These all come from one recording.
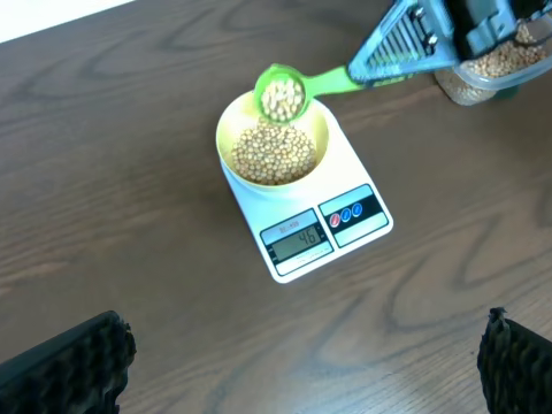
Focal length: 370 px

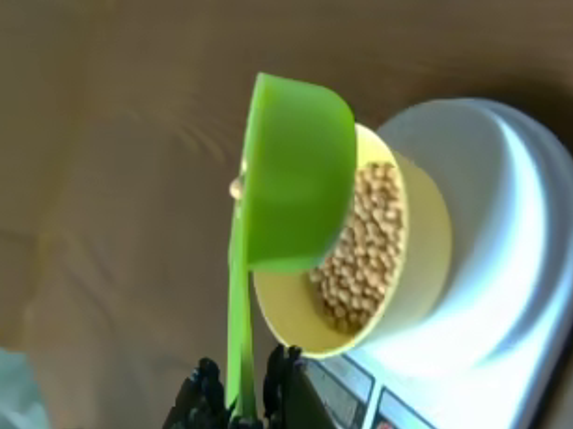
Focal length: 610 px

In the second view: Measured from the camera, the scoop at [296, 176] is 11.9 centimetres away.
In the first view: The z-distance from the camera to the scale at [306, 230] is 41.7 centimetres.
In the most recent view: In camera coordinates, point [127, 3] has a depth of 88.9 centimetres.
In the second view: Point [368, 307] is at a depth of 32.4 centimetres.
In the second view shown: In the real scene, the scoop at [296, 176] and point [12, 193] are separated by 95.6 centimetres, point to point.
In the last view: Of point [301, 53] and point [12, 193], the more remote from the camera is point [12, 193].
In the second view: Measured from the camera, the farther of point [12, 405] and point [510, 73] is point [12, 405].
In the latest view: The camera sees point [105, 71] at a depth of 91.1 centimetres.
